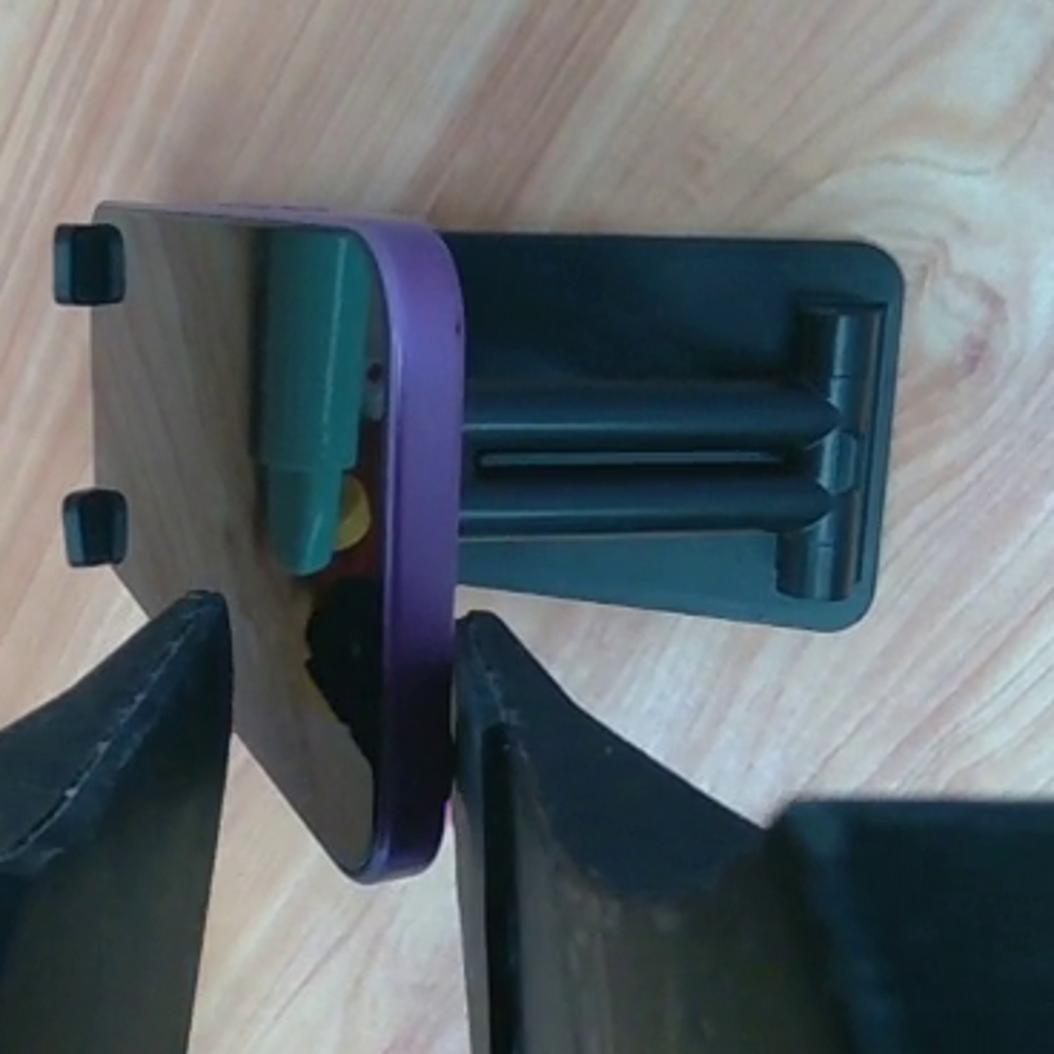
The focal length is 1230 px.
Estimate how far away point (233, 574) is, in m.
0.17
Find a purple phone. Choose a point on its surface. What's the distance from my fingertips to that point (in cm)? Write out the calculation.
Where the fingertips would meet: at (333, 623), depth ~ 14.9 cm
Purple phone: at (347, 617), depth ~ 12.7 cm
Ahead = object depth - fingertip depth = 12.7 - 14.9 = -2.2 cm
Right of the fingertips ~ 0.2 cm
Down from the fingertips ~ -0.3 cm
Straight-line distance = sqrt(ahead**2 + right**2 + down**2) = sqrt((-2.2)**2 + 0.2**2 + (-0.3)**2) = 2.2 cm
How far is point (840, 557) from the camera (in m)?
0.21
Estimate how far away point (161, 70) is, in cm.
26.3
